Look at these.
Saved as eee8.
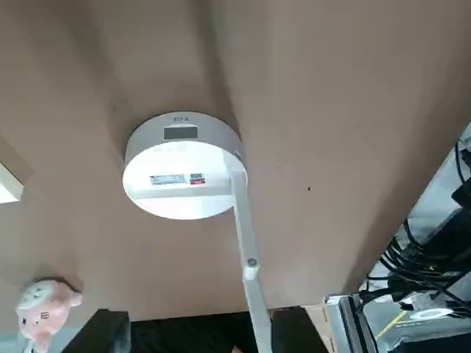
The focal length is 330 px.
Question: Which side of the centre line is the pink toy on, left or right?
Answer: left

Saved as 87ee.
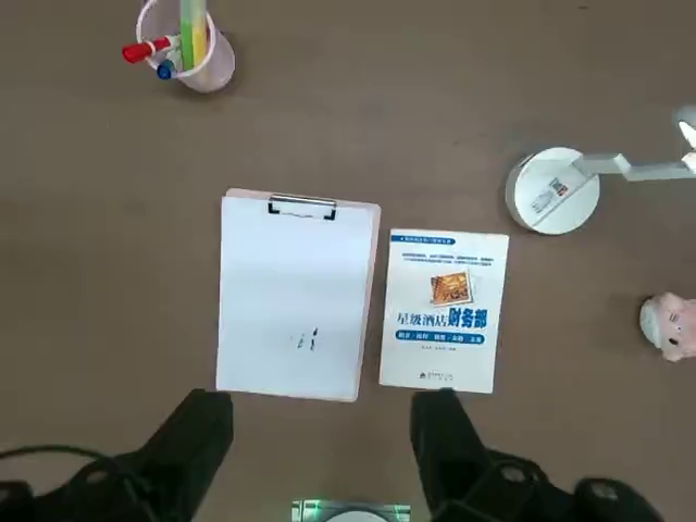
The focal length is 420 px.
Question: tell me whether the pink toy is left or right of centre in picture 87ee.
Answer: right

